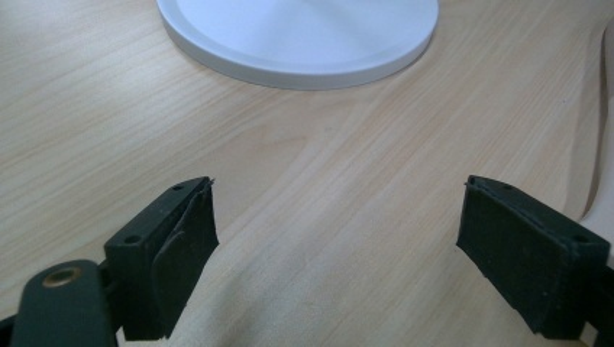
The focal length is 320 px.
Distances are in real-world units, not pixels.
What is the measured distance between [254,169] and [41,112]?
0.399 ft

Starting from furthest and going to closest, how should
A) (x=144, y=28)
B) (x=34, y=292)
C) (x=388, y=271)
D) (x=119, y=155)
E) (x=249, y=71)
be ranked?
1. (x=144, y=28)
2. (x=249, y=71)
3. (x=119, y=155)
4. (x=388, y=271)
5. (x=34, y=292)

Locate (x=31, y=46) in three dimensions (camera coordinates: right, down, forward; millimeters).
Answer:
(-172, -79, 194)

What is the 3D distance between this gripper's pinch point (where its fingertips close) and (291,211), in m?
0.042

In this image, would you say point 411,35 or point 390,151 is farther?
point 411,35

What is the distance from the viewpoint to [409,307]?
0.132 metres

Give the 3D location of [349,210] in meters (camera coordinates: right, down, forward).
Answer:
(0.021, 0.018, 0.153)

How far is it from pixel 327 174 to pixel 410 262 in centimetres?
5.8

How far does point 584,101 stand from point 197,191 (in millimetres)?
251

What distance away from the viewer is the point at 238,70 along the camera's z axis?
0.619 feet

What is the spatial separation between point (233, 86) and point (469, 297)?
16.7 cm

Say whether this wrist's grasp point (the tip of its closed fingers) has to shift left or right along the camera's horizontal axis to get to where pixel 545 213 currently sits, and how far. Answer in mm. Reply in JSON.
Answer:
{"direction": "right", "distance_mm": 46}

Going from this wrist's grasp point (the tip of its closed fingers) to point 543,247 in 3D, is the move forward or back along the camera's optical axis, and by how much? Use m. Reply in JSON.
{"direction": "back", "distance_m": 0.046}

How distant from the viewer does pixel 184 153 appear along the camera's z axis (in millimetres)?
163

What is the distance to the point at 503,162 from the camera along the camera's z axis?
0.577 ft

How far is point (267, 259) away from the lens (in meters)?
0.138

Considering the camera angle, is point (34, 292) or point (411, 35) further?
point (411, 35)

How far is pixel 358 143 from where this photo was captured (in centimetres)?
17.5

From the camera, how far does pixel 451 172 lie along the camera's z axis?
0.555ft

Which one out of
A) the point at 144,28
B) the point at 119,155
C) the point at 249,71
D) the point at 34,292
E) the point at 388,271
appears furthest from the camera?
the point at 144,28

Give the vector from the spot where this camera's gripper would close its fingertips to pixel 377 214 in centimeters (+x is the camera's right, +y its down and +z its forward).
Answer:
(2.4, 1.3, 3.9)

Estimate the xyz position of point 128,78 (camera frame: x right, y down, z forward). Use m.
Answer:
(-0.107, -0.057, 0.187)

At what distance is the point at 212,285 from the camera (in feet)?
0.429

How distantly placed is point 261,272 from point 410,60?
0.547 feet

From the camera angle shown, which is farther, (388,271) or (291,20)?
(291,20)

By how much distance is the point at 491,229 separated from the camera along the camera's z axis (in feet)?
0.276

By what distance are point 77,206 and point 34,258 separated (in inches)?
1.02
